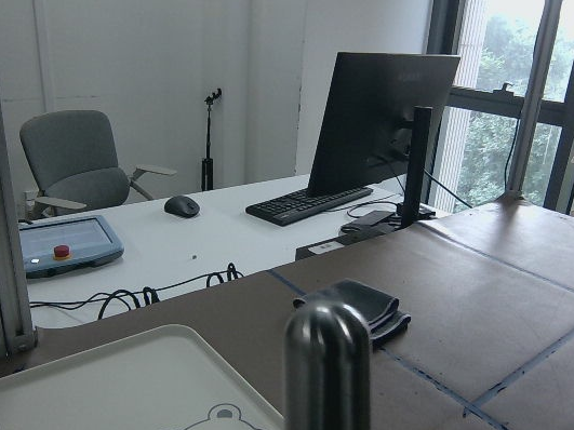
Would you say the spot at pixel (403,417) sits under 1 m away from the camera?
yes
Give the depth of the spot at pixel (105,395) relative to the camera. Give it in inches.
21.6 in
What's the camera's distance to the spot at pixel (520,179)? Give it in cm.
129.0 cm
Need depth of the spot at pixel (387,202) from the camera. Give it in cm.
132.0 cm
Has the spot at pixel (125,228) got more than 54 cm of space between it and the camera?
yes
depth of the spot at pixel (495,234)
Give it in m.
1.100 m
